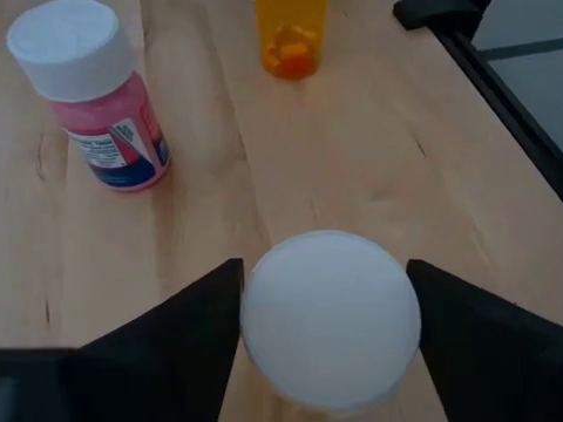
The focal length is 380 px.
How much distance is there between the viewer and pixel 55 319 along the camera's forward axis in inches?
6.26

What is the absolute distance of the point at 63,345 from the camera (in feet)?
0.503

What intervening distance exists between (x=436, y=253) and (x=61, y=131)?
210 millimetres

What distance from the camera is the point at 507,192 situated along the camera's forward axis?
192 mm

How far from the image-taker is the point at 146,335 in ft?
0.209

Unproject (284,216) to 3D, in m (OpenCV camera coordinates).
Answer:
(0.002, 0.003, 0.185)

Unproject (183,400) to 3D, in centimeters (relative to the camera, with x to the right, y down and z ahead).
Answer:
(-1.6, 3.1, 6.2)

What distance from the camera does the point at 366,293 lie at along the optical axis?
0.301ft

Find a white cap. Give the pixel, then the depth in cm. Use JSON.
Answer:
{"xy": [329, 314], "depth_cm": 9.0}

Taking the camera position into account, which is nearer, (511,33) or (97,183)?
(97,183)

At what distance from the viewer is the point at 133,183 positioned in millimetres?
187

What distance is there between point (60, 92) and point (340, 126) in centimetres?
13.9

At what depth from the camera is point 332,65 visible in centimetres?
24.8

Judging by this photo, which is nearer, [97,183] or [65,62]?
[65,62]

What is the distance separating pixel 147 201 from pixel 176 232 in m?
0.025

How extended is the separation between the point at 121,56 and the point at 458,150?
0.564ft

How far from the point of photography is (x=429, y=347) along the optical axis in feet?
0.297

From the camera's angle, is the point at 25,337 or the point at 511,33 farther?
the point at 511,33
